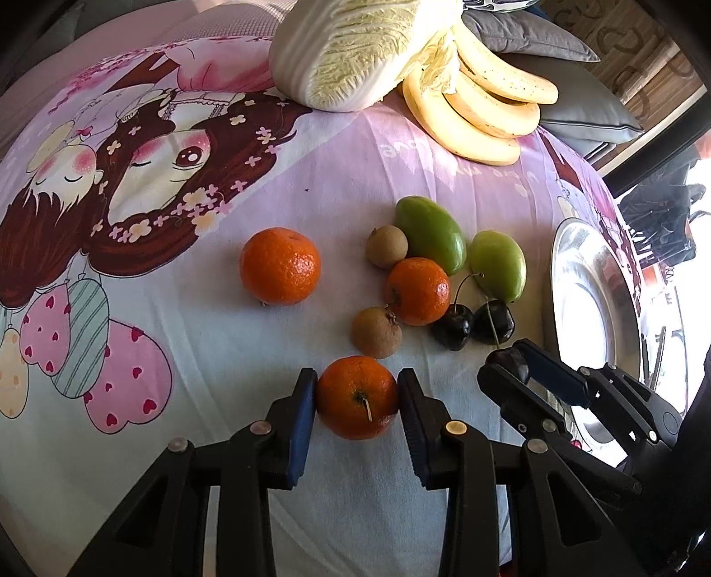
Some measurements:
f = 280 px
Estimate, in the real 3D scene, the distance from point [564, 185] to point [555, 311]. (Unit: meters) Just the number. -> 0.263
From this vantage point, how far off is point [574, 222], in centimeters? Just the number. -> 20.7
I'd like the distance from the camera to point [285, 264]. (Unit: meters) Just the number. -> 0.120
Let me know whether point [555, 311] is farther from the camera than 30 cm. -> no
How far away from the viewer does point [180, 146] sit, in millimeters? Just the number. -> 154
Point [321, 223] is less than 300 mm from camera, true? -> yes
